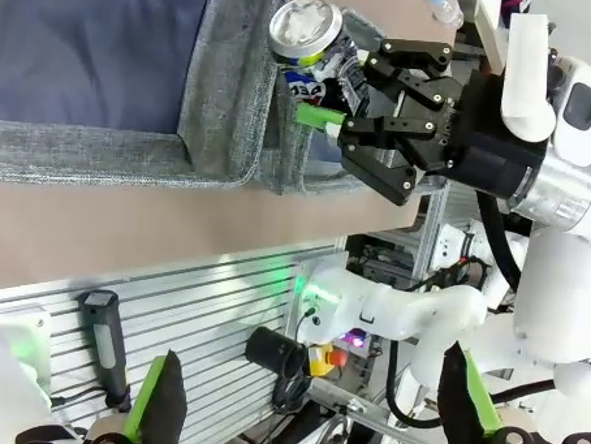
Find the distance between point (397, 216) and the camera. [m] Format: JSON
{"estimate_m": 1.063}
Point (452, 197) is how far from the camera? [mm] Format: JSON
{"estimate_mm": 2120}
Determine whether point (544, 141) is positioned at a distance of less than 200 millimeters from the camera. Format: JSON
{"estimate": false}
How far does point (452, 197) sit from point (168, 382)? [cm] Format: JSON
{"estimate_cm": 214.3}
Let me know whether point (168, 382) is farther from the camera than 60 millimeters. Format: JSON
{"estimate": true}
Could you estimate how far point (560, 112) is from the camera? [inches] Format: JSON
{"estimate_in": 10.6}
